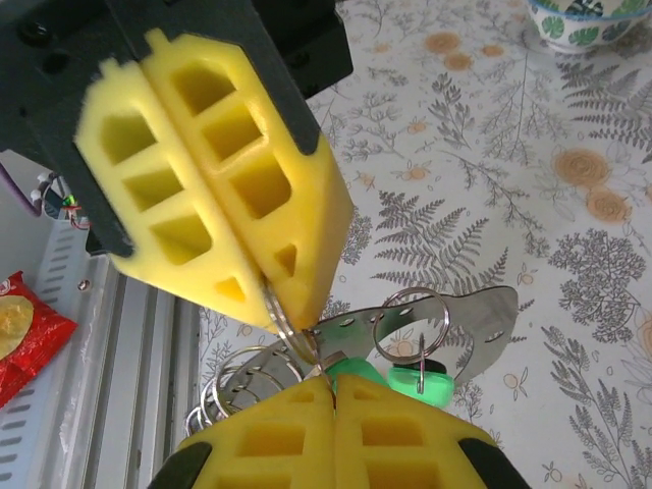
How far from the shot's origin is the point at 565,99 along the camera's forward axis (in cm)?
36.3

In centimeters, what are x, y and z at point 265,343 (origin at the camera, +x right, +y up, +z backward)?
(-4.6, -7.1, -28.5)

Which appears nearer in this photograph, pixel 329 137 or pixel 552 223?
pixel 552 223

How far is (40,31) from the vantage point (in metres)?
0.083

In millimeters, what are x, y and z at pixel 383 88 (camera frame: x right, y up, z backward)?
(57, 163, -414)

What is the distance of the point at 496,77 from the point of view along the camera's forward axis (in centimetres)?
39.5

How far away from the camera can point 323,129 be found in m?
0.396

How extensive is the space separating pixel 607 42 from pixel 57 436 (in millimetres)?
558

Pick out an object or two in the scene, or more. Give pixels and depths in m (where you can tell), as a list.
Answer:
- table (489, 153): 0.344 m
- green keys (420, 382)
- flat keyring (479, 316)

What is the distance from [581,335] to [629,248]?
0.259 feet

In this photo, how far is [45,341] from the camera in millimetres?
299

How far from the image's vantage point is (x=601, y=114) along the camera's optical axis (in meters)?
0.346

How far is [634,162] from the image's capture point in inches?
12.35

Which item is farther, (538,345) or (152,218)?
(538,345)

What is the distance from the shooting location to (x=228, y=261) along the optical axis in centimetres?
7.9

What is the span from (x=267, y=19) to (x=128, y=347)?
27.5 centimetres

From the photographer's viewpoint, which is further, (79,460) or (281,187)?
(79,460)

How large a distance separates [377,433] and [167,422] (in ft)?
0.821
